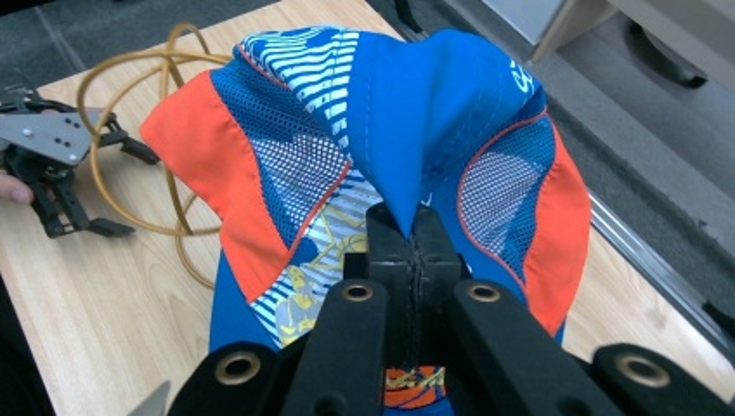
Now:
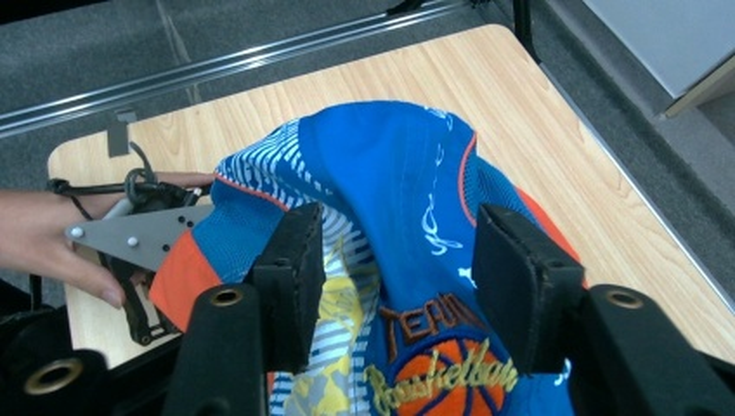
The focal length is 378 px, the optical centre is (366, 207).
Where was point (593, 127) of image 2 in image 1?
hidden
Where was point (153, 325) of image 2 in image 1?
[65, 223]
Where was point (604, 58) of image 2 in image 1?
[475, 20]
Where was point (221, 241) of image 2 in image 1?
moved
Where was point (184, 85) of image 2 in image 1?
hidden
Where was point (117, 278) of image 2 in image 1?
[23, 181]
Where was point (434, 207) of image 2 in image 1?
moved
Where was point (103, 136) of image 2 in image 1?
out of view
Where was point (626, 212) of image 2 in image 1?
hidden
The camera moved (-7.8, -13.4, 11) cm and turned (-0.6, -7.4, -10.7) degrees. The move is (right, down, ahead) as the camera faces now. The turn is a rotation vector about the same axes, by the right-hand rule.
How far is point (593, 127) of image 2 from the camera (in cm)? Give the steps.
Same point in image 1: hidden, so can't triangulate
Depth by eye ≈ 124.4 cm
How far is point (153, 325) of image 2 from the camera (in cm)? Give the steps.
Same point in image 1: (65, 223)
Lens distortion: small
Corrected for the turn = (65, 223) rotated by (0.6, 7.4, 10.7) degrees = (140, 171)
Parallax in y = 171 - 325 = -154 px
Pixels from centre = 171 - 207 = -36 px
Depth = (focal length * move down - pixels from centre * move ahead) / parallax = (378 * (-13.4) - (-36) * 11) / (-154) = (-5065.2 - (-396)) / (-154) = -4669.2 / (-154) = 30.3 cm
